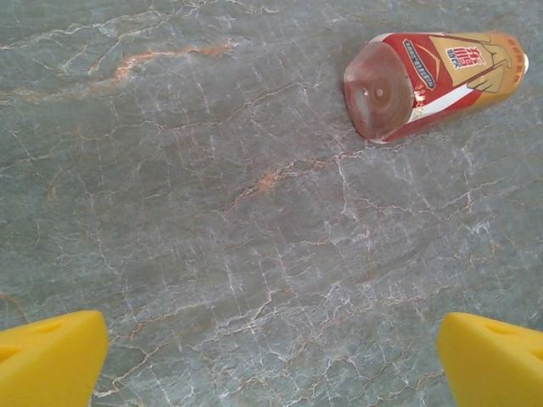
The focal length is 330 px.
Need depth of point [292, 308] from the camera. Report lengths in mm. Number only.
210

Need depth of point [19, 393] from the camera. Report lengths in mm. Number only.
64

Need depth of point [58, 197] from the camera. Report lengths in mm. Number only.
175

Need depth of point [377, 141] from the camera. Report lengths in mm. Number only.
252

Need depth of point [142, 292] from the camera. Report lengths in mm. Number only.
180

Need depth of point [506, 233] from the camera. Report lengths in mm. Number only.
307

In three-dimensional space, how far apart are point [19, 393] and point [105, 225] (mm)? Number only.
125

